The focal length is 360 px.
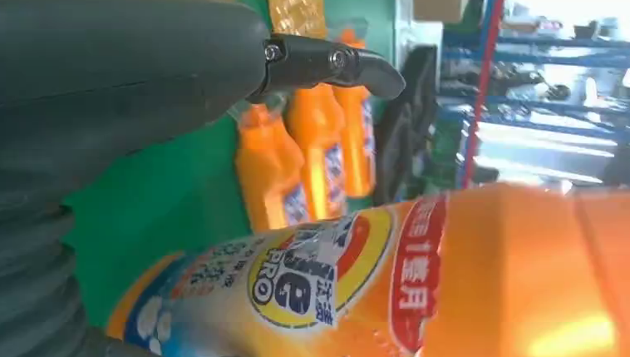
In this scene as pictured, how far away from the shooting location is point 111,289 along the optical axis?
0.262m

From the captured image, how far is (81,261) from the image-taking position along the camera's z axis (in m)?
0.239

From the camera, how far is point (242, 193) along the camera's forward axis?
1.243 ft

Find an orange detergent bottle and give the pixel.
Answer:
[431, 285]

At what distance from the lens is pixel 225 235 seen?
372 mm

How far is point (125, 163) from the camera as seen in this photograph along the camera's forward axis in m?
0.256

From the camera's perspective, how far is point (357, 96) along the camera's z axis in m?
0.498
